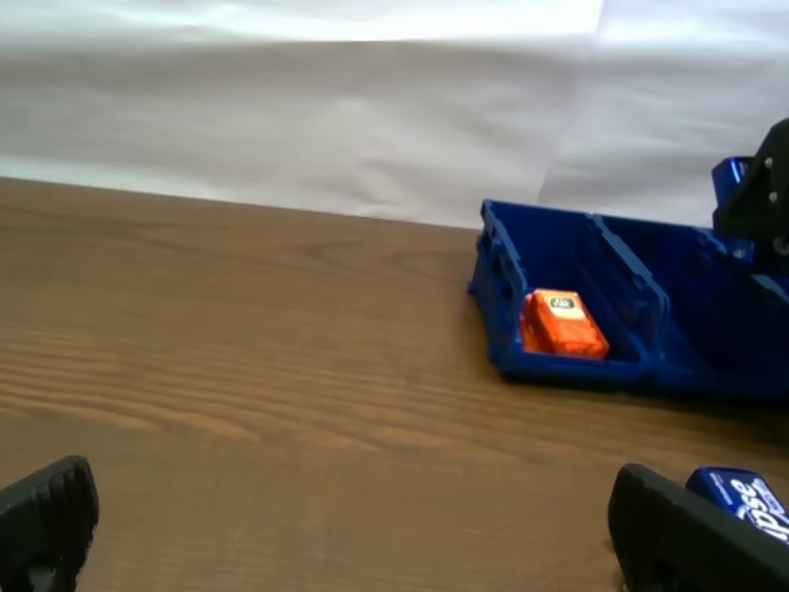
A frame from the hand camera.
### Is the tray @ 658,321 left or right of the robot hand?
right

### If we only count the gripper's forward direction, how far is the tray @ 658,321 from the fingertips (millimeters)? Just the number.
253

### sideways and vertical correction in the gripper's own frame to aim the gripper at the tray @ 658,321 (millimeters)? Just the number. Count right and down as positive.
(196, 99)

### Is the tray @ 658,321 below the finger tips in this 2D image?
no

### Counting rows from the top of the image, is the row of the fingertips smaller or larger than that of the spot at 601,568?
smaller

